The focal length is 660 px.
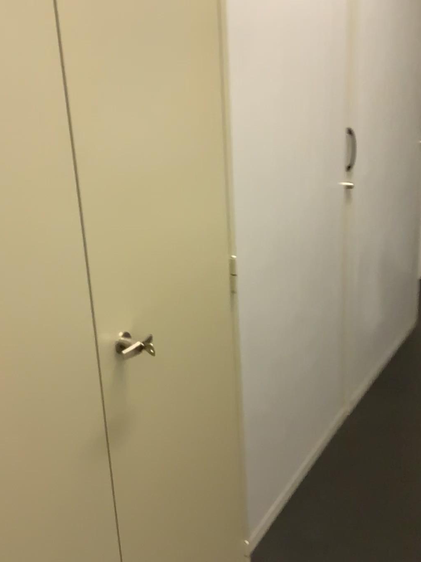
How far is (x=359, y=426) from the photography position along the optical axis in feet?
8.58

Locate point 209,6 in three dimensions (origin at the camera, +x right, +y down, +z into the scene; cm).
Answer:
(0, -54, 130)

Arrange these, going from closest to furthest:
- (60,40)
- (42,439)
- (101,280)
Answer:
1. (60,40)
2. (42,439)
3. (101,280)

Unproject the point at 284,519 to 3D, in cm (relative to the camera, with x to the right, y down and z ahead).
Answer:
(24, 76, 215)

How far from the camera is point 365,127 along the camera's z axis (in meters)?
2.46

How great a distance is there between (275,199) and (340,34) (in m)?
0.66

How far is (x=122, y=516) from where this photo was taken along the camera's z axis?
1.30 m

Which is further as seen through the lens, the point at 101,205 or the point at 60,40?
the point at 101,205

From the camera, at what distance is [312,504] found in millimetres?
2213

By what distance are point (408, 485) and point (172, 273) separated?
1401 millimetres

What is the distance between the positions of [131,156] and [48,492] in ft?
1.93

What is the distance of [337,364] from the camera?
257cm

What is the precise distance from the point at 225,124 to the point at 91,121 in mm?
427

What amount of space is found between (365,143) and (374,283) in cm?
64

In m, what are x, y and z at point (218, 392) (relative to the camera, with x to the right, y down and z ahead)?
(0.02, 0.26, 1.57)

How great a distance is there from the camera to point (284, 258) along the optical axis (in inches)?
77.8

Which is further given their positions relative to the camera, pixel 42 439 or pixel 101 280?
pixel 101 280

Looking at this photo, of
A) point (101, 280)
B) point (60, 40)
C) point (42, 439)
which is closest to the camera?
point (60, 40)

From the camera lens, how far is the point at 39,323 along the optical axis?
1.03 metres

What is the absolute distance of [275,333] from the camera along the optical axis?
199 cm

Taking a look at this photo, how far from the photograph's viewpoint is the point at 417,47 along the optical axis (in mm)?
3006

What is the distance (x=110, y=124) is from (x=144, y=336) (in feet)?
1.30
